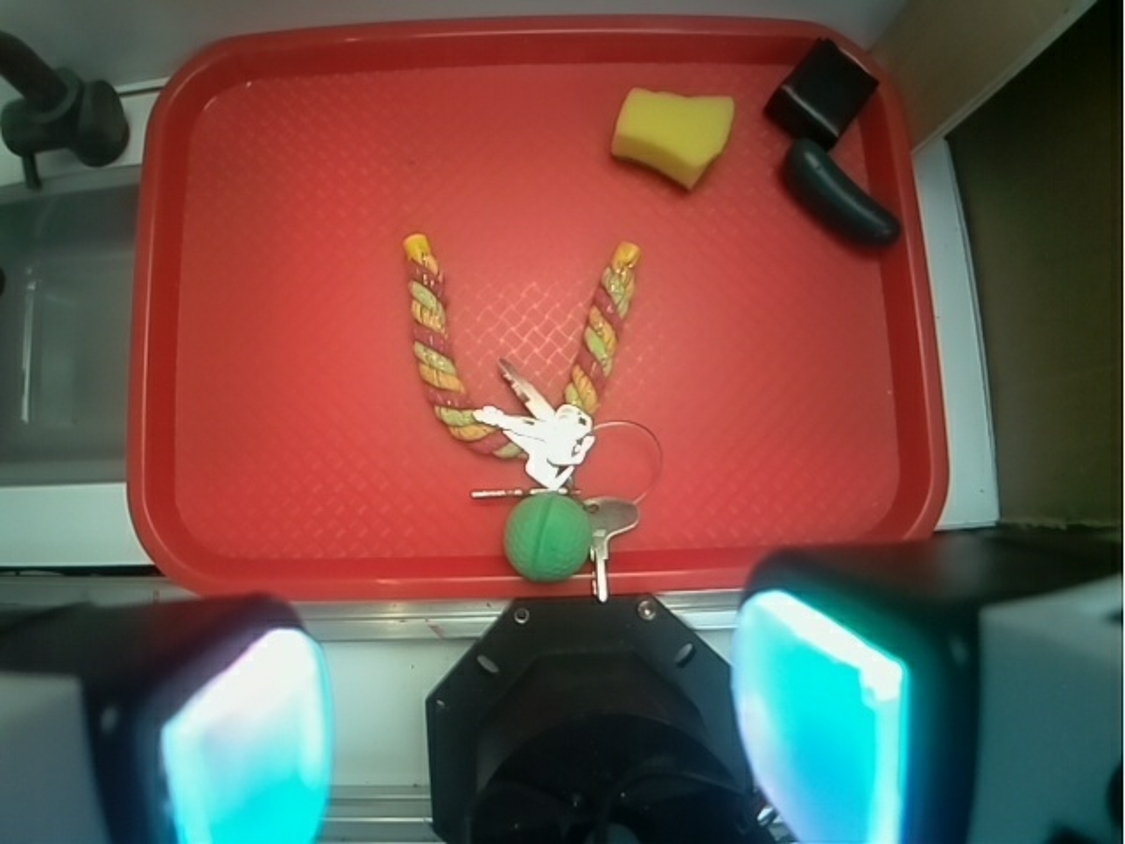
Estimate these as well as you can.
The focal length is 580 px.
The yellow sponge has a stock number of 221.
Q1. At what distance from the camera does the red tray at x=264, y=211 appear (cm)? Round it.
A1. Around 29 centimetres.

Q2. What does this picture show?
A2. A red tray holds a twisted rope, a bunch of keys, a green ball, a yellow sponge and two dark objects.

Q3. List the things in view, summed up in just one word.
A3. Assortment

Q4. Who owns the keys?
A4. Can't tell from the photo.

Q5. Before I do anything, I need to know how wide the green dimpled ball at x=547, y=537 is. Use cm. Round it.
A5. Around 4 centimetres.

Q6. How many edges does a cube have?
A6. A cube has 12 edges.

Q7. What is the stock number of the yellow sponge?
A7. It is 221.

